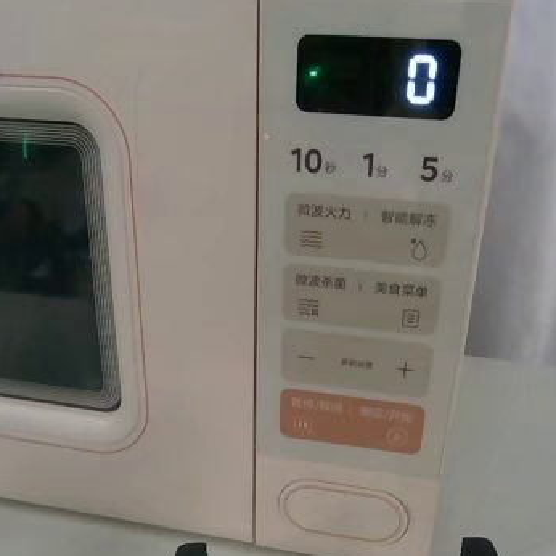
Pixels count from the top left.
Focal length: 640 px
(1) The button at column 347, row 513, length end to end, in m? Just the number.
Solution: 0.057
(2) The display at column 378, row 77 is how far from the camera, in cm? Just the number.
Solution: 20.8
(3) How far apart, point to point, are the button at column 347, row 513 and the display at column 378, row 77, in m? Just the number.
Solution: 0.178
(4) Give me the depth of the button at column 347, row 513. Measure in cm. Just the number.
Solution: 28.1
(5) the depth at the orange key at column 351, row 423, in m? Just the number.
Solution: 0.262
